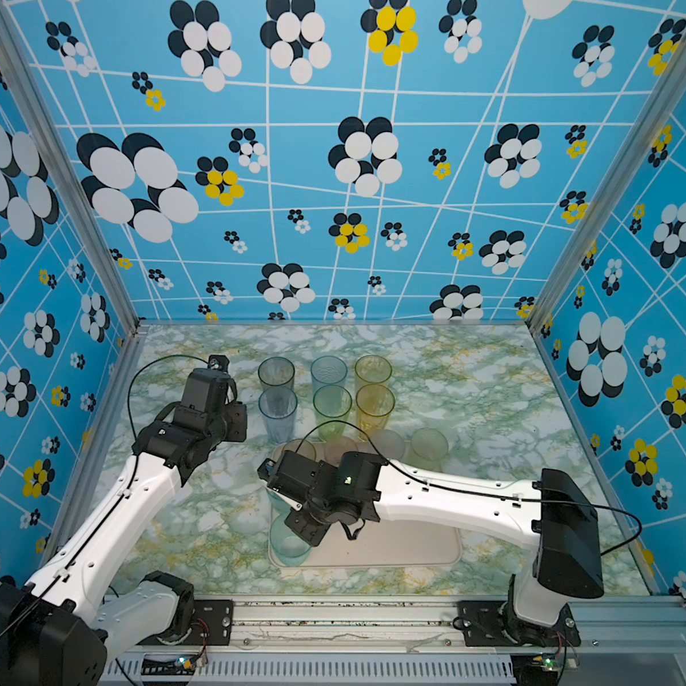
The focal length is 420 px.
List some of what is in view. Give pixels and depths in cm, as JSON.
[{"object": "tall frosted blue tumbler", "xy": [324, 370], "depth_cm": 100.2}]
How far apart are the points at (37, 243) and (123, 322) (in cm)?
40.7
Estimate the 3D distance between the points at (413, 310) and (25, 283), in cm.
96.3
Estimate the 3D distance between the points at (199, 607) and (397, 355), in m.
0.750
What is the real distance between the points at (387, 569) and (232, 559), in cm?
30.2
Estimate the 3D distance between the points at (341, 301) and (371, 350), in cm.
17.4
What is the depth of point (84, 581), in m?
0.414
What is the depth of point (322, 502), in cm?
59.0
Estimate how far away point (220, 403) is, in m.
0.623
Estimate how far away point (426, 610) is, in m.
0.787
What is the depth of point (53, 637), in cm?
37.6
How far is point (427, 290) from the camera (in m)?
1.190
